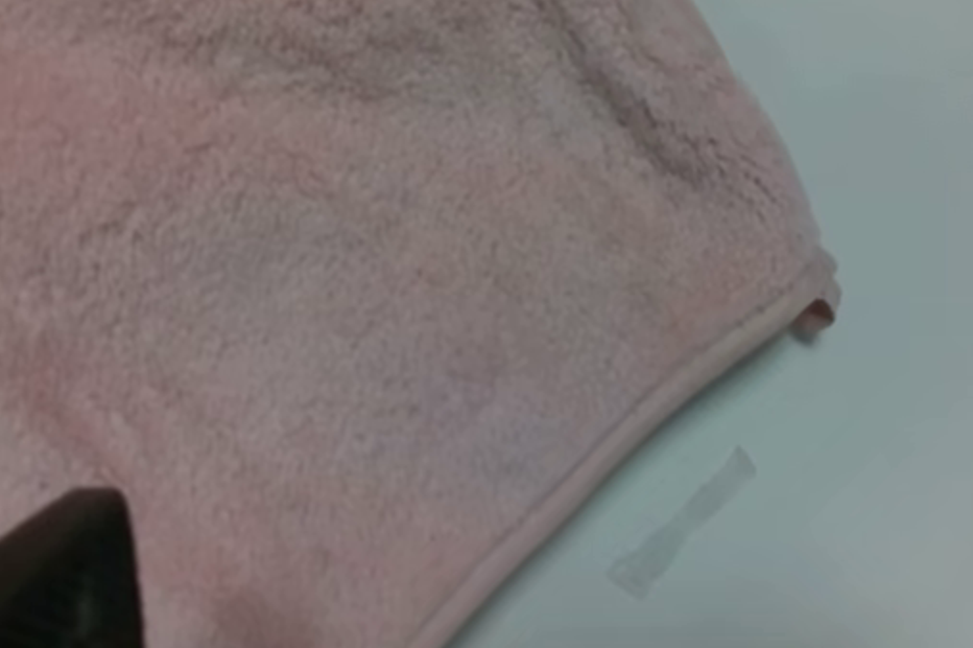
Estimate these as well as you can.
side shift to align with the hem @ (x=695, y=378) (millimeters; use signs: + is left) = -30
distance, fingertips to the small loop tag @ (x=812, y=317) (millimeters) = 143
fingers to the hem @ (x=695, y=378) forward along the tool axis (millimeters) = 101
